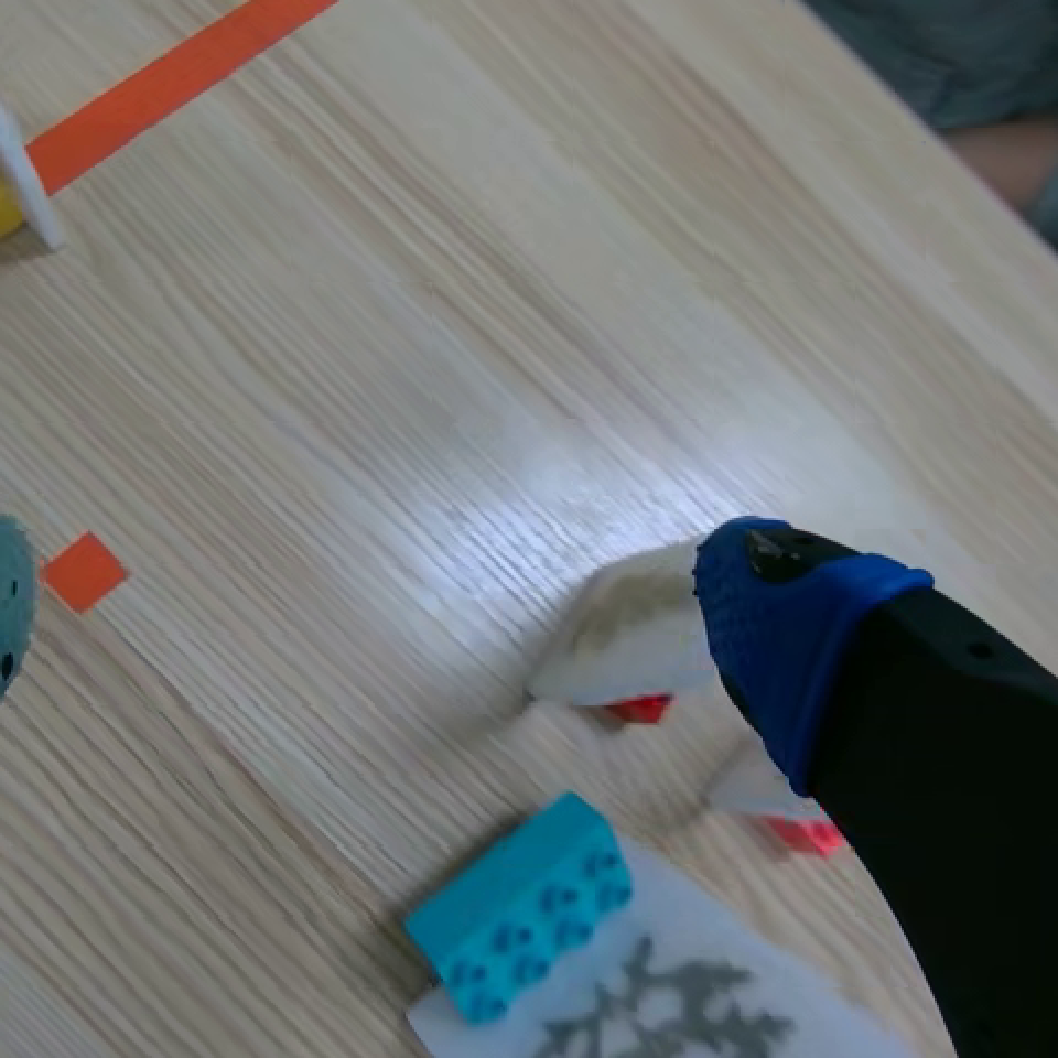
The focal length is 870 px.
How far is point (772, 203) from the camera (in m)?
0.364
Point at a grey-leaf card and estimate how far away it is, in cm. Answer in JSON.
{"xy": [666, 1015], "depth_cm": 23.2}
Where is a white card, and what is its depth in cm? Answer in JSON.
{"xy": [624, 638], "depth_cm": 25.0}
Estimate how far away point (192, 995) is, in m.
0.252
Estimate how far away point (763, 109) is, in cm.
37.4
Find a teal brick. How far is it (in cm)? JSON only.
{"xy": [523, 902], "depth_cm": 24.3}
